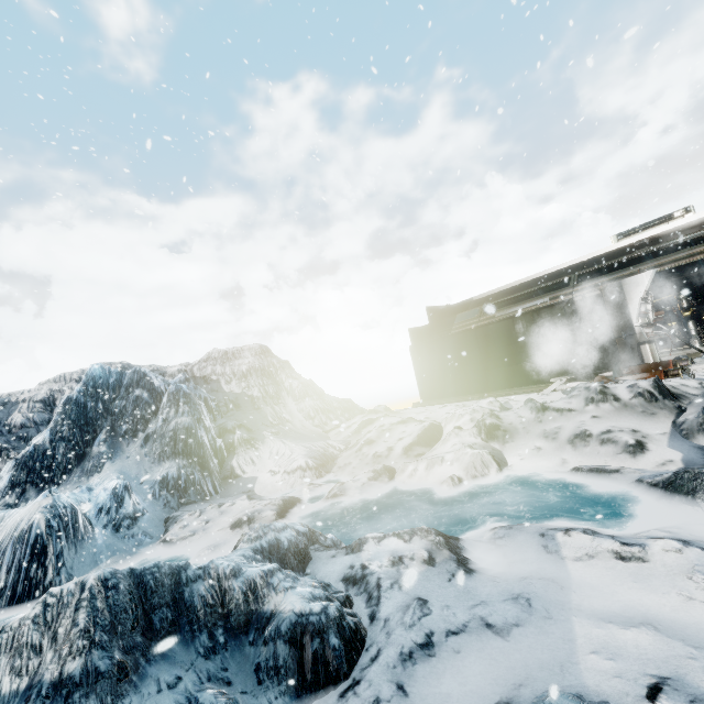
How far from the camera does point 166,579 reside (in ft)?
10.7

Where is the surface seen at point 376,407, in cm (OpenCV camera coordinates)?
(107, 240, 1520)

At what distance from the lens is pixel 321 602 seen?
3232mm

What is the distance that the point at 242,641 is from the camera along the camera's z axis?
3.05 m

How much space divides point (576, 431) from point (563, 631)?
211 inches

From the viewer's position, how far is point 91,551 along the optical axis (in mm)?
6703

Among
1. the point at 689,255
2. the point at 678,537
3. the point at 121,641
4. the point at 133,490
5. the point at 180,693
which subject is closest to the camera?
the point at 180,693

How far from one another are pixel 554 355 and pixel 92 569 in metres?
13.7

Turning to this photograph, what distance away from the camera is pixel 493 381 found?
14.0 meters

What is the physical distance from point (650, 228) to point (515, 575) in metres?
16.7

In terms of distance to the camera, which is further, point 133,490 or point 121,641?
point 133,490

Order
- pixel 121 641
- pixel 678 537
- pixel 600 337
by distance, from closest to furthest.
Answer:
pixel 121 641
pixel 678 537
pixel 600 337

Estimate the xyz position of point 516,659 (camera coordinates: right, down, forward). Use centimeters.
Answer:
(127, 237, 271)

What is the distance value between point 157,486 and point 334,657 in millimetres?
8287

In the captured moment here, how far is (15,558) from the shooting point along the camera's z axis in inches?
236

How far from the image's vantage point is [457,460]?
7.64 meters

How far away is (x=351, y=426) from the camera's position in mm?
14328

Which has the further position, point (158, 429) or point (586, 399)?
point (158, 429)

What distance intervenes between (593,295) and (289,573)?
12.2 m

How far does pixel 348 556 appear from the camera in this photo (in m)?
4.46

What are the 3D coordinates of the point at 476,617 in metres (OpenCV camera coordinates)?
(1.12, 2.38, 3.15)

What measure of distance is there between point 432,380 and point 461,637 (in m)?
13.6

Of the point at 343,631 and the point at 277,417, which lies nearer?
the point at 343,631
